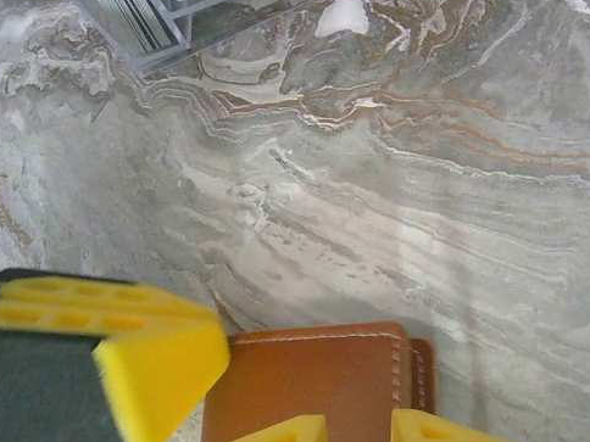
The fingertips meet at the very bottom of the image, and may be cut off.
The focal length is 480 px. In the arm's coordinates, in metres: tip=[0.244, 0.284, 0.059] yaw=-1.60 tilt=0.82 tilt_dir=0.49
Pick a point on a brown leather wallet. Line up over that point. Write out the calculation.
Brown leather wallet: at (345, 373)
Where the gripper would land: (432, 416)
Error right in the image ≈ -0.018 m
Error up in the image ≈ 0.011 m
Image right, in the arm's axes = (cos(yaw), sin(yaw)) = (cos(-1.60), sin(-1.60)) = (-0.029, -1.000)
Image up, in the arm's axes = (-sin(yaw), cos(yaw)) = (1.000, -0.029)
Move = error right × image right + error up × image up = -0.018 × (-0.029, -1.000) + 0.011 × (1.000, -0.029) = (0.012, 0.018) m
New position = tip + move = (0.244, 0.284) + (0.012, 0.018) = (0.256, 0.302) m
Length of the move = √(0.012² + 0.018²) = 0.022 m
Lined up to begin with (within 0.02 m)? 0.022 ≥ 0.02, so no
